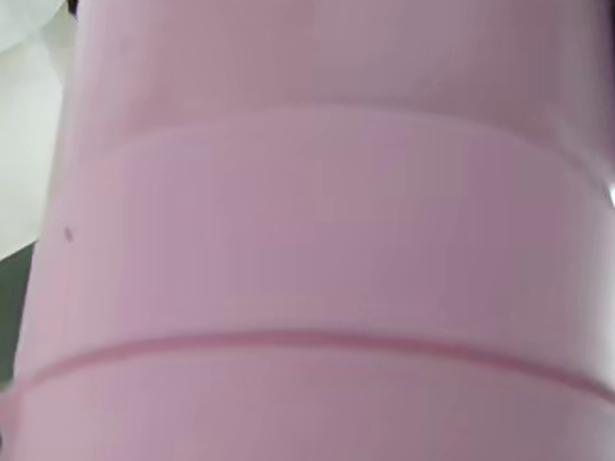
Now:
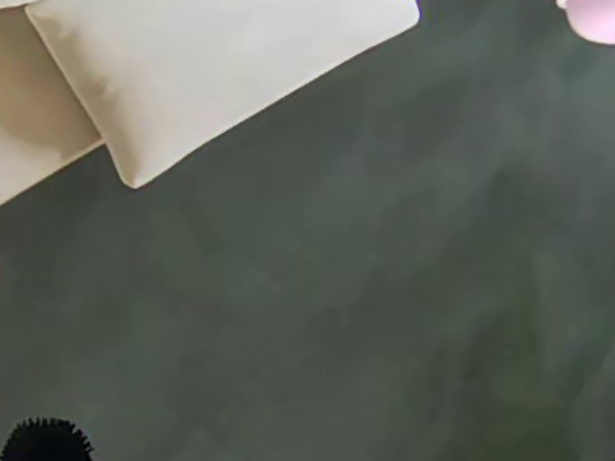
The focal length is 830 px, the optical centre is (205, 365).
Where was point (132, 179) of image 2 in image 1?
out of view
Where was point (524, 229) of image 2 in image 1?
hidden
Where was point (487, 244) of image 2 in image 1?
hidden
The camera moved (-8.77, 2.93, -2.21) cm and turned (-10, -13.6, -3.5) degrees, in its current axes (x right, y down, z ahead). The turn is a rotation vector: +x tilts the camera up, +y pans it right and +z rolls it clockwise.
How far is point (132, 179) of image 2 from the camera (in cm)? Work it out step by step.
Same point in image 1: out of view, so can't triangulate
Depth ≈ 62.7 cm
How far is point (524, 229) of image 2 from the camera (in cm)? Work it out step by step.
Same point in image 1: hidden, so can't triangulate
Depth ≈ 78.0 cm
